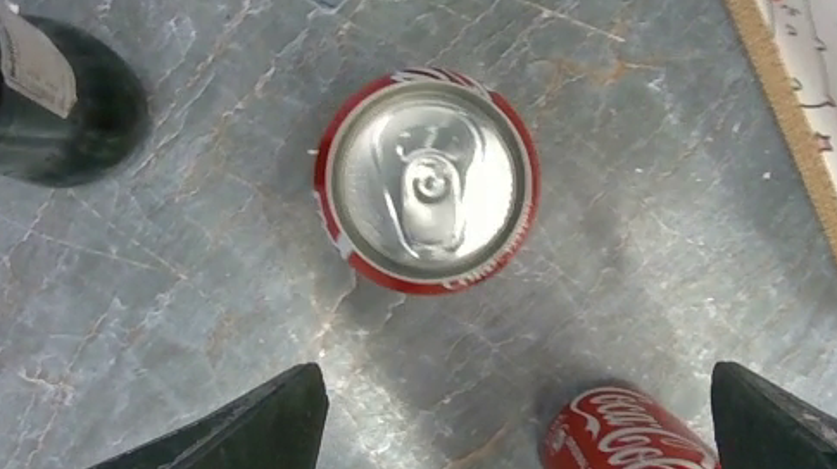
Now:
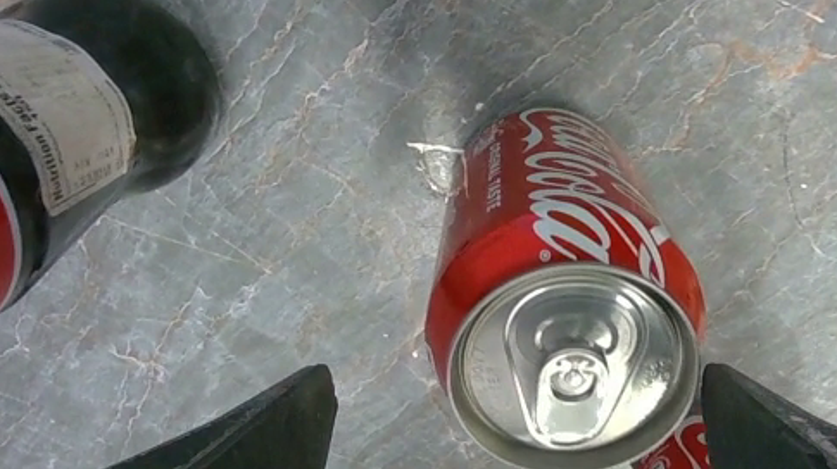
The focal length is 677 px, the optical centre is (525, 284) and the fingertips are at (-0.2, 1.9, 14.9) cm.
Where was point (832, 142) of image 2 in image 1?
[652, 132]
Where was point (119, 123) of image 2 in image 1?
[66, 81]
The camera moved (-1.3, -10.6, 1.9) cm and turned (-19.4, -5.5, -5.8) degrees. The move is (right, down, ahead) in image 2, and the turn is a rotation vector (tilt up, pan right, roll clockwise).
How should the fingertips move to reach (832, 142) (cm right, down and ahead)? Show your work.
Match in image 1: (652, 132)
Lens distortion: small
With the camera's turn undone = (652, 132) rotated by (19.4, 5.5, 5.8) degrees = (776, -127)
Shift in y = -127 - 142 = -269 px
Pixels from centre = -127 - 284 = -411 px
Depth = (focal length * move down - pixels from centre * move ahead) / shift = (677 * (-10.6) - (-411) * 1.9) / (-269) = (-7176.2 - (-780.9)) / (-269) = -6395.3 / (-269) = 23.8 cm
Right of the camera ≈ 10.9 cm
Down from the camera ≈ -5.1 cm
From the fingertips = (right, down, depth) - fingertips = (10.9, -5.1, 23.8) - (-0.2, 1.9, 14.9) = (11.1, -7.0, 8.9) cm
Between the fingers? no
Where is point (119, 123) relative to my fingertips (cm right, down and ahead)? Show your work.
Match in image 1: (66, 81)
Lens distortion: small
With the camera's turn undone = (66, 81) rotated by (19.4, 5.5, 5.8) degrees = (118, -237)
Shift in y = -237 - 123 = -360 px
Pixels from centre = -237 - 284 = -521 px
Depth = (focal length * move down - pixels from centre * move ahead) / shift = (677 * (-10.6) - (-521) * 1.9) / (-360) = (-7176.2 - (-989.9)) / (-360) = -6186.3 / (-360) = 17.2 cm
Right of the camera = (x - centre x) * depth / focal length = (119 - 525) * 17.2 / 677 = -10.3 cm
Down from the camera = (y - centre y) * depth / focal length = (123 - 284) * 17.2 / 677 = -4.1 cm
From the fingertips = (right, down, depth) - fingertips = (-10.3, -4.1, 17.2) - (-0.2, 1.9, 14.9) = (-10.1, -6.0, 2.3) cm
Between the fingers? no
